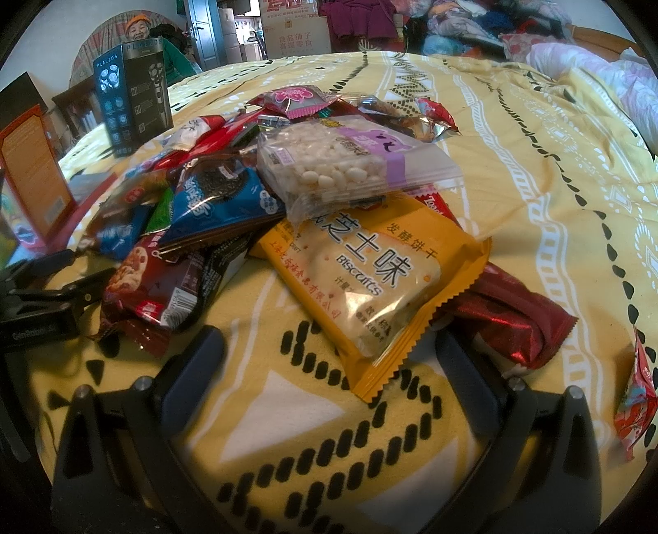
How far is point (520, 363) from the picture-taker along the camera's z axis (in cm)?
6.1

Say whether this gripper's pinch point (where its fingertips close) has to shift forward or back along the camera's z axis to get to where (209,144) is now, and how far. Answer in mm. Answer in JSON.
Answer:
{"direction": "forward", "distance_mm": 43}

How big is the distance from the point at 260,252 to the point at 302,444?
0.087 metres

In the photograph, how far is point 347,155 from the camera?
0.369ft

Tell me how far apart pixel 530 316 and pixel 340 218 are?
90 millimetres

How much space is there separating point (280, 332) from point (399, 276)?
51 mm

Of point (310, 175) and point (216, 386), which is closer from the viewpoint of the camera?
point (216, 386)

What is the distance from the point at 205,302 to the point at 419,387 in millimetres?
98

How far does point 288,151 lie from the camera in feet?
0.389

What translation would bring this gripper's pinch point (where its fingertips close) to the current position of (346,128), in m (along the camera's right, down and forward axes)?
(0.012, -0.115, 0.007)

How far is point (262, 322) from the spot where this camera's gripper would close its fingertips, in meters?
0.040

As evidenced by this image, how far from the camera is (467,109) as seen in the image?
0.929ft

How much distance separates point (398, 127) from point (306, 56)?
37.49 inches

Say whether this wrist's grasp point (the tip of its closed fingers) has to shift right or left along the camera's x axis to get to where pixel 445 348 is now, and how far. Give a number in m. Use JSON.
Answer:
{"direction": "right", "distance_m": 0.044}

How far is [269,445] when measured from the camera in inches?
2.59

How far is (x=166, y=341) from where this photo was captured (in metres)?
0.091

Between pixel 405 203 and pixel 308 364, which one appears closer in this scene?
pixel 308 364

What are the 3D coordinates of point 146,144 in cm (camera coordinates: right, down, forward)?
(-23.9, -15.5, 24.9)

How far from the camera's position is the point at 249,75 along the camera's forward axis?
22.15 inches

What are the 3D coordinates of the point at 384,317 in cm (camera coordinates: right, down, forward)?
(2.0, 1.9, 8.1)

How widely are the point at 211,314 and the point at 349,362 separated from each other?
0.215 ft

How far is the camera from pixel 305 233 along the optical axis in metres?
0.112

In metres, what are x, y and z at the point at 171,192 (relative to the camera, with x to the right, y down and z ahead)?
(-0.104, -0.047, 0.145)

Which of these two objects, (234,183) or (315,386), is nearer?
(315,386)

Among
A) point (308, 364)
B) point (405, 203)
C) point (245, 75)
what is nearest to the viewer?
point (308, 364)

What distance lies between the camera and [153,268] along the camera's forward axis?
0.326ft

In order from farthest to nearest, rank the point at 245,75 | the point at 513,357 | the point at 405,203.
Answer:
the point at 245,75 > the point at 405,203 > the point at 513,357
